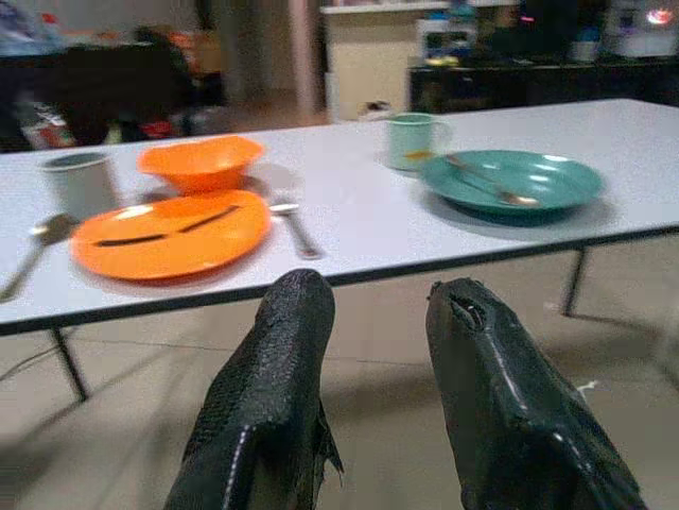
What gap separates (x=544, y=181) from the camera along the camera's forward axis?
0.577m

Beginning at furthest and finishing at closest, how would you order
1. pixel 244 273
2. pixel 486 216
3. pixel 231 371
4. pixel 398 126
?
pixel 398 126 > pixel 486 216 > pixel 244 273 > pixel 231 371

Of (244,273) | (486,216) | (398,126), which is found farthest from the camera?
(398,126)

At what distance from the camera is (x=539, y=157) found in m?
0.607

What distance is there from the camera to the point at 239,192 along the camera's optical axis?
0.564 m

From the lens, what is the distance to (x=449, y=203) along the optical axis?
0.542m

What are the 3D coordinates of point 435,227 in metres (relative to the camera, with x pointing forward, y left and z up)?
(0.492, -0.102, 0.031)

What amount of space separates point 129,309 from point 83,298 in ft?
0.166

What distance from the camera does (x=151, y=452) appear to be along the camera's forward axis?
0.956 m

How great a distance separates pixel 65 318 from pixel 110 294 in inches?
1.58

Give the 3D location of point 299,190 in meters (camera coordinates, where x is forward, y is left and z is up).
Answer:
(0.608, 0.064, 0.090)

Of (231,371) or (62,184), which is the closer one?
(231,371)

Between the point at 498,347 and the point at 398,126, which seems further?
the point at 398,126

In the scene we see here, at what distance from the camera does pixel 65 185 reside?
20.23 inches

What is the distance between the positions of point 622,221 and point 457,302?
498 mm

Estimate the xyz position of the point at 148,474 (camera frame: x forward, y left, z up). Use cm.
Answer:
(91.2, 41.9, -46.3)

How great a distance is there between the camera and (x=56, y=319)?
37.6 cm

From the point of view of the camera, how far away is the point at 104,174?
541 millimetres

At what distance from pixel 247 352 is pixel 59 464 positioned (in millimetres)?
1141

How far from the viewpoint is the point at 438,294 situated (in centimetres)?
9.3

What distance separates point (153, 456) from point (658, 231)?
1015mm

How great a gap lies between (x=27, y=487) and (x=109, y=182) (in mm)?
758

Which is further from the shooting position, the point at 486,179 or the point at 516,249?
the point at 486,179
